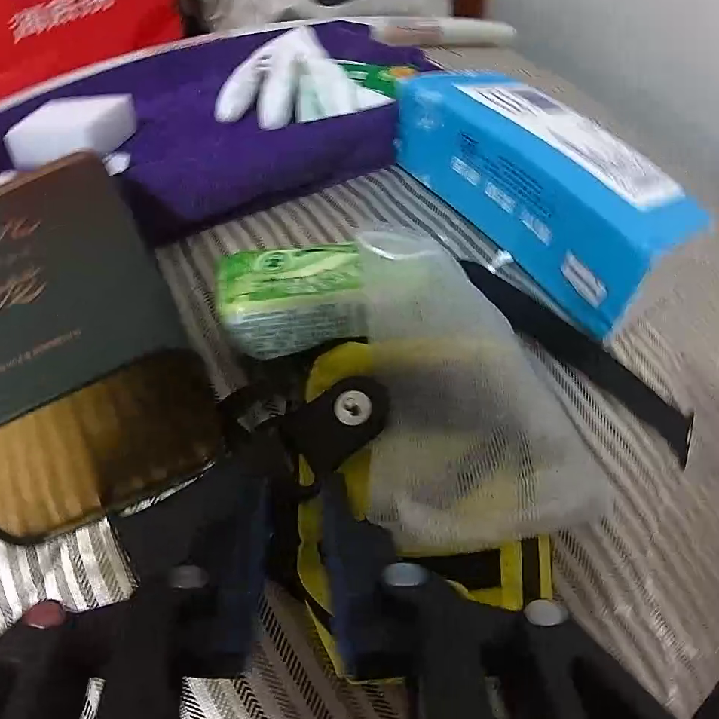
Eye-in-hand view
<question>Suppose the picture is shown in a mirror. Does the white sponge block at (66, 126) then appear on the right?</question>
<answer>yes</answer>
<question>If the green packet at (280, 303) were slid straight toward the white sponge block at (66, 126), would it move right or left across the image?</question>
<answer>left</answer>
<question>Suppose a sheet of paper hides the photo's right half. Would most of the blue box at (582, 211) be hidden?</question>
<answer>yes</answer>
